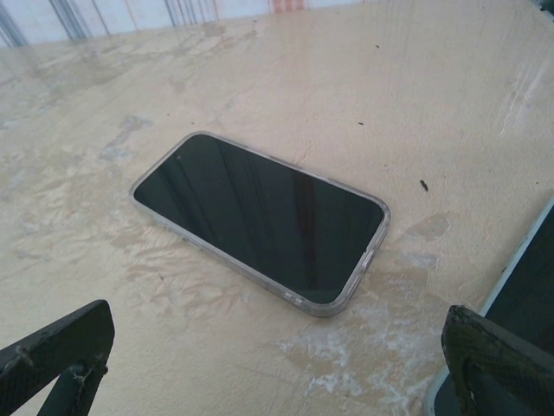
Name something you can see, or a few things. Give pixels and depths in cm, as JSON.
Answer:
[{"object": "phone", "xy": [260, 221], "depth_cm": 19.4}, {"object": "slab", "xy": [518, 299], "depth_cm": 14.8}]

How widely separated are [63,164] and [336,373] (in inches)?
9.92

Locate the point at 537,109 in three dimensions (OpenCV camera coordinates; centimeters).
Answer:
(18.5, -6.8, 23.8)

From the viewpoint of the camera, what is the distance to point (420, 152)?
0.742 ft

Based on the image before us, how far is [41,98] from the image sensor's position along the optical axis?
1.121 feet

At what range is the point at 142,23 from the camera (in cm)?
41.6

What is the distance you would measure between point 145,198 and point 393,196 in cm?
15.4

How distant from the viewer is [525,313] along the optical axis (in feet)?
0.474

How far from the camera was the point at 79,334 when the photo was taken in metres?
0.082

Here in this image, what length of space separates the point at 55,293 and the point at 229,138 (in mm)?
153

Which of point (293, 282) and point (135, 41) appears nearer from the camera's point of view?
point (293, 282)

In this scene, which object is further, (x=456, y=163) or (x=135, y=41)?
(x=135, y=41)

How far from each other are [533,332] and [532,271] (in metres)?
0.029

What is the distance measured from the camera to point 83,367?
3.37 inches

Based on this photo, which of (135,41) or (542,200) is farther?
(135,41)

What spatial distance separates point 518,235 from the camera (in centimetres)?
17.9

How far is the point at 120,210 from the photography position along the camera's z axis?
8.98 inches

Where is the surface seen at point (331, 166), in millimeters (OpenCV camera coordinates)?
(38, -26, 229)
